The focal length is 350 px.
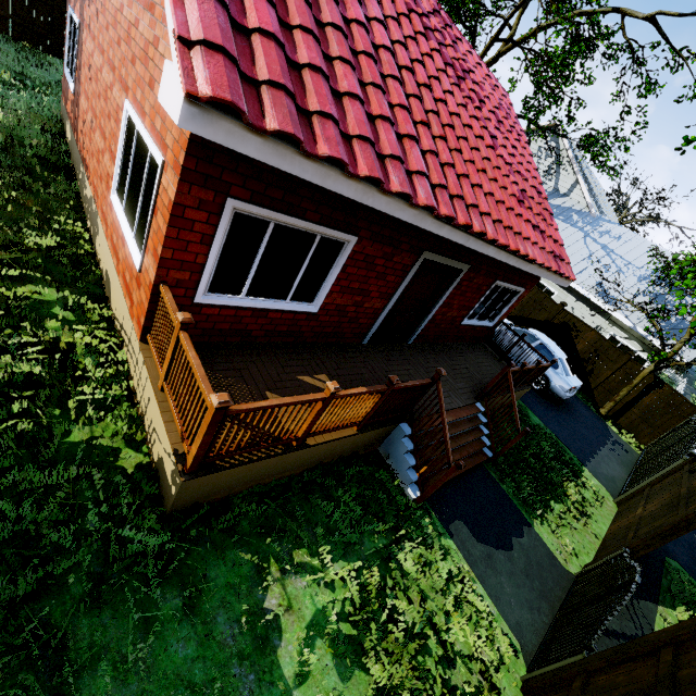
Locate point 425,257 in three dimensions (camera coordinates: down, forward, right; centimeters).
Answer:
(-165, 634, 142)

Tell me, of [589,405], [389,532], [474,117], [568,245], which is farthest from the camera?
[568,245]

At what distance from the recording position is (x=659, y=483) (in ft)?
28.0

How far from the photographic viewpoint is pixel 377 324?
7.09 meters

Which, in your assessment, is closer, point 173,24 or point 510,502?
point 173,24

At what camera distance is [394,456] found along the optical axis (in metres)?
5.94

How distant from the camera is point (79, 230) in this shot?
6.54 m

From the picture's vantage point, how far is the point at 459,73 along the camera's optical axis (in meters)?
7.29

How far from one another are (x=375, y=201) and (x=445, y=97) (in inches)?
158

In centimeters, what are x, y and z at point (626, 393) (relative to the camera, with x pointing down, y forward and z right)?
(179, 1384, 1109)

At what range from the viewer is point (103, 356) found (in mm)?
4633

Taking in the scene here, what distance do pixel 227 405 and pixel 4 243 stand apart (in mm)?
5401

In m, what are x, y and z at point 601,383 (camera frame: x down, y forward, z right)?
(1.52, 14.99, 10.94)

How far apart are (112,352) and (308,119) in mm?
4082

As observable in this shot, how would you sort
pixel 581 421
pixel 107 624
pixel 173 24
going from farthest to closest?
pixel 581 421, pixel 107 624, pixel 173 24

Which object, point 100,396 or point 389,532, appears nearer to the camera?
point 100,396

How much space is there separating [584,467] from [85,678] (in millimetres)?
11555

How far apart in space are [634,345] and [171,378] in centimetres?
1896

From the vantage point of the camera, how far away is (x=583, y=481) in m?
9.37

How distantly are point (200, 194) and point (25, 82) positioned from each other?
13208 mm

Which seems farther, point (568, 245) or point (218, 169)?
point (568, 245)

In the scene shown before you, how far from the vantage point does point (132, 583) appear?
3193 mm

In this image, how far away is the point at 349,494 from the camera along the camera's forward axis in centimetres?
517
